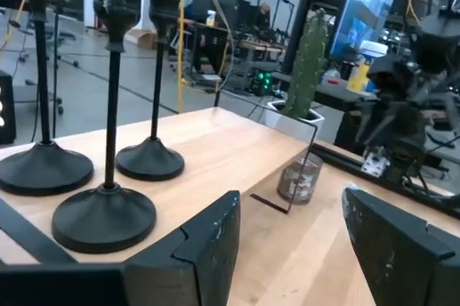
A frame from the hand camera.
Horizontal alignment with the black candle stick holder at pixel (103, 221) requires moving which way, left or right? left
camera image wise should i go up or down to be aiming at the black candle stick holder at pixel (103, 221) down
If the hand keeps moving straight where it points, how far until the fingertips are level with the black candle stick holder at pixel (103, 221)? approximately 7.1 centimeters
